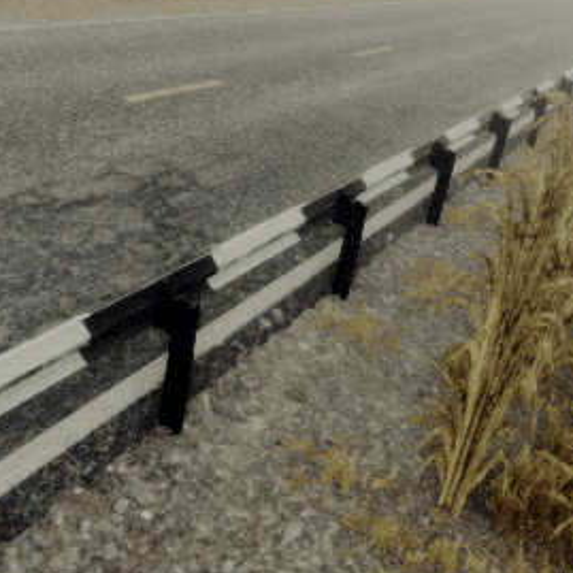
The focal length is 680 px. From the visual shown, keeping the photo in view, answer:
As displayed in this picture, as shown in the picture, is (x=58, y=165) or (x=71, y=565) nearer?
(x=71, y=565)

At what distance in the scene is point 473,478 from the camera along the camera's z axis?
3.99 m

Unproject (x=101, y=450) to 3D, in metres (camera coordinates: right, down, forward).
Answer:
(-0.99, 0.84, 4.18)

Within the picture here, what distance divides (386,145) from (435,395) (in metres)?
4.51

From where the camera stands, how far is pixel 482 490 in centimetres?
443

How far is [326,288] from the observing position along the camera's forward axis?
5922 mm

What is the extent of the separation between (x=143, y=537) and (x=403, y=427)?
177 centimetres

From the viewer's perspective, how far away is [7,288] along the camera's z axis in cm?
502

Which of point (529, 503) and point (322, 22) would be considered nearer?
point (529, 503)

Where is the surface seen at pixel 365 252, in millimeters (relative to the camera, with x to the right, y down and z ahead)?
(763, -358, 6492)

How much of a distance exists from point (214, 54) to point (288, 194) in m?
5.09

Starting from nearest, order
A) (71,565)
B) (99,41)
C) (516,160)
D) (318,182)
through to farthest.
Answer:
(71,565) → (318,182) → (516,160) → (99,41)

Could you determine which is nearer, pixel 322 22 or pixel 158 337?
pixel 158 337

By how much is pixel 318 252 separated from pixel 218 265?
191 centimetres

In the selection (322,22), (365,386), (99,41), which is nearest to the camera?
(365,386)

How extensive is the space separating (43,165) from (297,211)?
2.79m

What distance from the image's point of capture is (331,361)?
523 cm

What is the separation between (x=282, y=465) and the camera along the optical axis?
14.4ft

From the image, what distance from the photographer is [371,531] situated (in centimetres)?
403

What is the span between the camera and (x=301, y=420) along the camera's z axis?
471 centimetres

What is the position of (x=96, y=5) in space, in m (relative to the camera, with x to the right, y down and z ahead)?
(-3.86, -5.77, 13.54)

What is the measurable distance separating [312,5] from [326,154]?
37.1 feet

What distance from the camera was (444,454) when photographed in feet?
12.9
